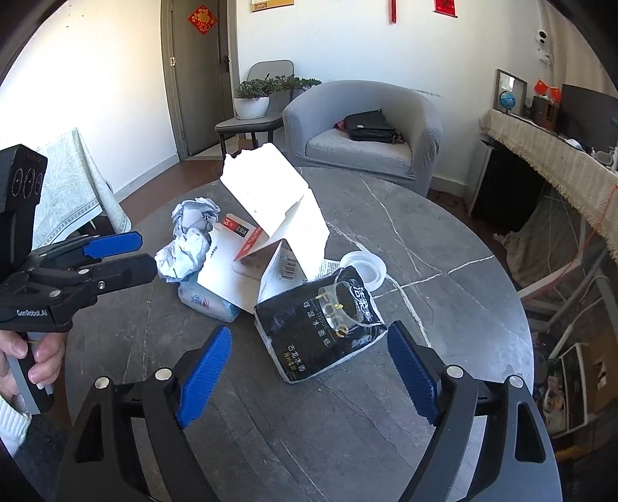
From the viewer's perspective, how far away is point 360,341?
13.4cm

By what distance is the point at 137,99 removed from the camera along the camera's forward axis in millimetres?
1276

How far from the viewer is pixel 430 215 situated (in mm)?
276

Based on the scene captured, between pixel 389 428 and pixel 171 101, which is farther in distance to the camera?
pixel 171 101

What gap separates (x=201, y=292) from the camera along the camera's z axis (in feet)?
0.55

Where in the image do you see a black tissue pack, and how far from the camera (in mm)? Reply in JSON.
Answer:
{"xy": [320, 324], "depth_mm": 135}

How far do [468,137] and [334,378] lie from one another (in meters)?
1.66

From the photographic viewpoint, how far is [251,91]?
1.01 m

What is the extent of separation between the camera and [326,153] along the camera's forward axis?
0.97 meters

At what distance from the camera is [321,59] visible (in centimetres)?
110.9

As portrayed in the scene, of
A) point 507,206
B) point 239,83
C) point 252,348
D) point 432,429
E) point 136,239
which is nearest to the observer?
point 432,429

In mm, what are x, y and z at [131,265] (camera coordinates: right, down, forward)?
(-103, 3, 110)

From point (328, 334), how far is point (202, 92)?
108.49 inches

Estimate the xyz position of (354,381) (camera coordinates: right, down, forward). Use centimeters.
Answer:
(3.0, 7.8, 13.6)

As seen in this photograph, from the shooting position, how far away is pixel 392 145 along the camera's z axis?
997mm

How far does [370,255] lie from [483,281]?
0.409ft

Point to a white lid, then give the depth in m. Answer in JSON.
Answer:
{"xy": [367, 268], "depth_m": 0.201}

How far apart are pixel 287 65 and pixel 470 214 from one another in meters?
1.51

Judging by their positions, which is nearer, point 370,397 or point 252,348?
point 370,397
